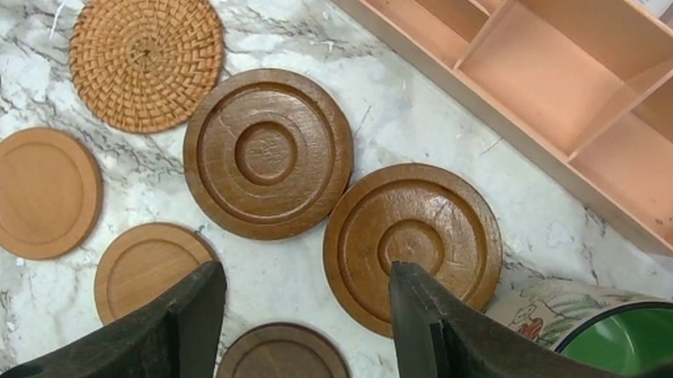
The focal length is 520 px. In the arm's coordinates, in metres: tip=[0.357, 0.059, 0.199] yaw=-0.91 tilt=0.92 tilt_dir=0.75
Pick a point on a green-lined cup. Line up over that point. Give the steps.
Green-lined cup: at (577, 332)
Going straight down, the gripper lands at: (346, 246)
Gap right in the image ≈ 0.101 m
Gap up in the image ≈ -0.031 m
Image right, in the arm's axes = (cos(yaw), sin(yaw)) = (cos(-0.91), sin(-0.91)) = (0.614, -0.790)
Image up, in the arm's axes = (-sin(yaw), cos(yaw)) = (0.790, 0.614)
Move = gap right · image right + gap up · image up = 0.101 · (0.614, -0.790) + (-0.031) · (0.790, 0.614) = (0.038, -0.099) m
Target = tip + move = (0.357, 0.059) + (0.038, -0.099) = (0.395, -0.040) m
Distance to move = √(0.038² + (-0.099)²) = 0.106 m
Lined up before moving (within 0.02 m)? 0.106 ≥ 0.02, so no
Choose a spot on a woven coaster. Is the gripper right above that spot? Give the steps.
Woven coaster: at (146, 59)
Going straight down, the gripper lands at: (346, 246)
Gap right in the image ≈ -0.132 m
Gap up in the image ≈ 0.123 m
Image right, in the arm's axes = (cos(yaw), sin(yaw)) = (cos(-0.91), sin(-0.91)) = (0.614, -0.790)
Image up, in the arm's axes = (-sin(yaw), cos(yaw)) = (0.790, 0.614)
Move = gap right · image right + gap up · image up = -0.132 · (0.614, -0.790) + 0.123 · (0.790, 0.614) = (0.016, 0.180) m
Target = tip + move = (0.357, 0.059) + (0.016, 0.180) = (0.373, 0.239) m
Distance to move = √(0.016² + 0.180²) = 0.181 m
Lined up (within 0.02 m)? 0.181 ≥ 0.02, so no
